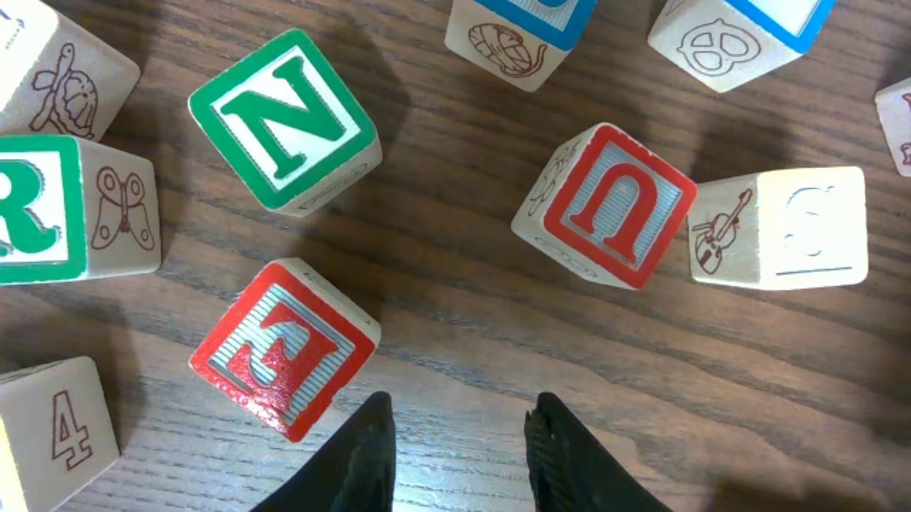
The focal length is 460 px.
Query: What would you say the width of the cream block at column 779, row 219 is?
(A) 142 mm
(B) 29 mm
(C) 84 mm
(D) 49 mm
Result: B
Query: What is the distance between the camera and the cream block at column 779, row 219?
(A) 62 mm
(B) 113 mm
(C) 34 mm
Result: B
